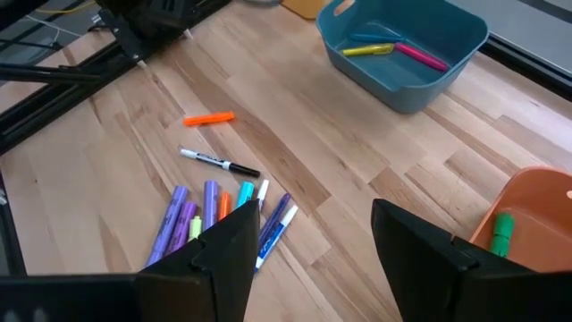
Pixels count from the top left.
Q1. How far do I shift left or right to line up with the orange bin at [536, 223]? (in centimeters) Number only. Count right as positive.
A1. +26.6

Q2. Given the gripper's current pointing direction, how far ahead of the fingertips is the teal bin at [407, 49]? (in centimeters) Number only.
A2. 39.0

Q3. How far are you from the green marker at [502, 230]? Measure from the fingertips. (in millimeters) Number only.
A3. 307

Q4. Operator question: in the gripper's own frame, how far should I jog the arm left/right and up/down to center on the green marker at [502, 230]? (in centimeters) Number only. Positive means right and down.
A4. [+22.1, +12.5]

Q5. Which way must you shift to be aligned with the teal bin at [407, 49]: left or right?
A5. right

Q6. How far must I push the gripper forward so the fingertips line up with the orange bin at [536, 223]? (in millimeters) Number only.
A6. 183

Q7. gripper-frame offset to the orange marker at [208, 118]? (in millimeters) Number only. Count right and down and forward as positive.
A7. [-145, +43, +366]

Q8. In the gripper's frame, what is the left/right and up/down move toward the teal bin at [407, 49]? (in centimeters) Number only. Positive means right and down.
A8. [+17.0, -6.1]

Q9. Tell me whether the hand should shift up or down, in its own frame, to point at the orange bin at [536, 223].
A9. down

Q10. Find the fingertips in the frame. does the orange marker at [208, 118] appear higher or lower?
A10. higher

